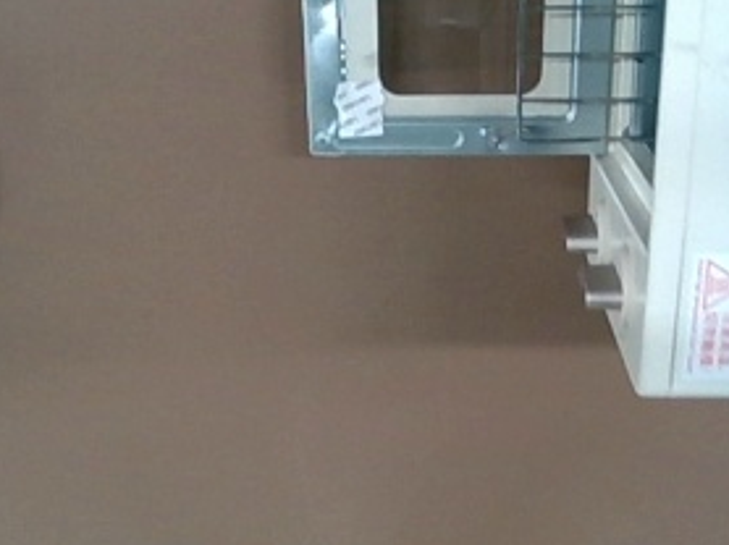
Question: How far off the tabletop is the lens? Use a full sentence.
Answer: The camera is 58.2 centimeters above the tabletop.

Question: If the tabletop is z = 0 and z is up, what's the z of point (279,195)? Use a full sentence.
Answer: Relative to the tabletop, the height of point (279,195) is 0.0 centimeters.

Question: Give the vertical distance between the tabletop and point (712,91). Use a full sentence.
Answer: Relative to the tabletop, the height of point (712,91) is 20.6 centimeters.

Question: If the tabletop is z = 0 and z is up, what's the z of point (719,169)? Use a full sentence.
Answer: Measured up from the tabletop, point (719,169) is at 20.6 centimeters.

